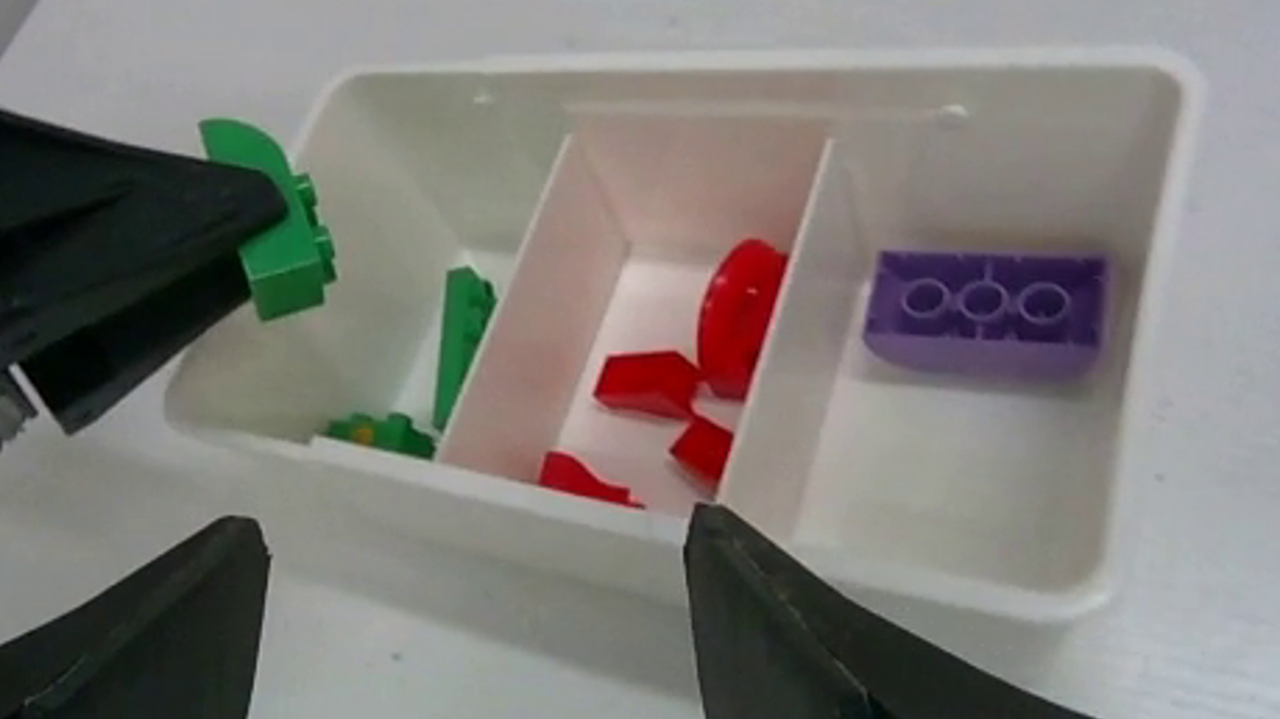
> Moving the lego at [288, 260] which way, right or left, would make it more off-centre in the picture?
Left.
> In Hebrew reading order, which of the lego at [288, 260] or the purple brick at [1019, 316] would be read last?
The lego.
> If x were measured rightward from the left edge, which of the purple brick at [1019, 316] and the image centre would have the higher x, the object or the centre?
The object.
